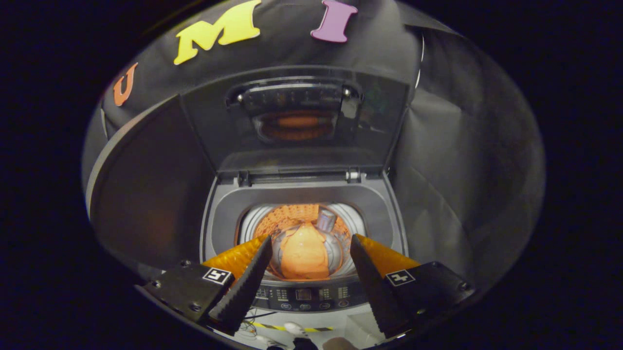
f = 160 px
<question>quick q: the spot at (253,262) under 13 cm from the cam?</question>
<answer>Yes</answer>
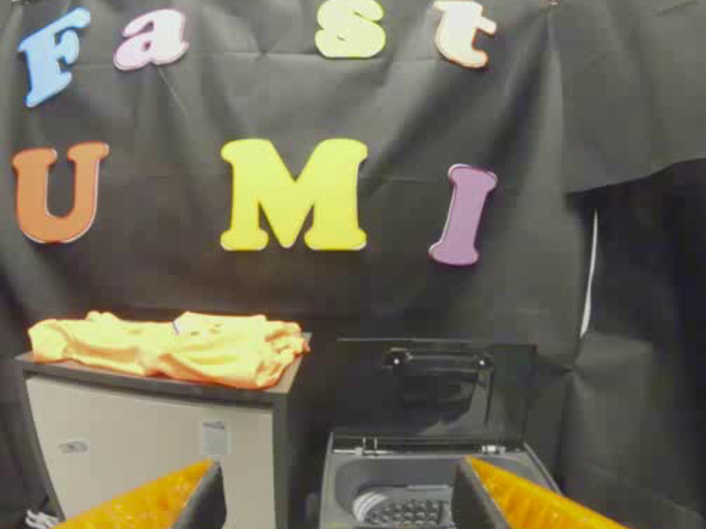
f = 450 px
<question>quick q: the cabinet located at (162,455) under 70 cm from the cam?</question>
<answer>Yes</answer>
